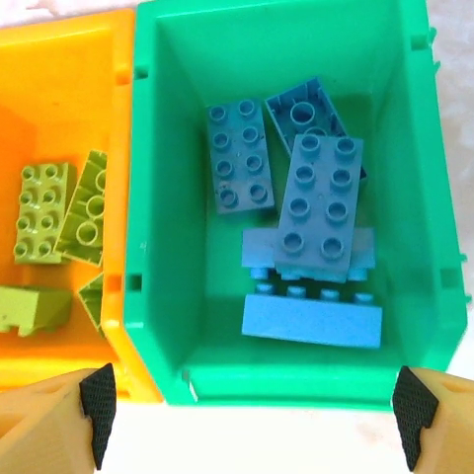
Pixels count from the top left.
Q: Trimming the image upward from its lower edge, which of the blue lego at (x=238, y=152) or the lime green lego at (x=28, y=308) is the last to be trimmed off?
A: The blue lego
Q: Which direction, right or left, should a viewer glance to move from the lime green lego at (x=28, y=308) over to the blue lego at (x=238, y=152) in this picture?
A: Right
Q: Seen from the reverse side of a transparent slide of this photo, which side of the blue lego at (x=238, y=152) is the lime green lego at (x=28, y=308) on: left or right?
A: Right
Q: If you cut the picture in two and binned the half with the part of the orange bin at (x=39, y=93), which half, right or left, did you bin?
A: Left
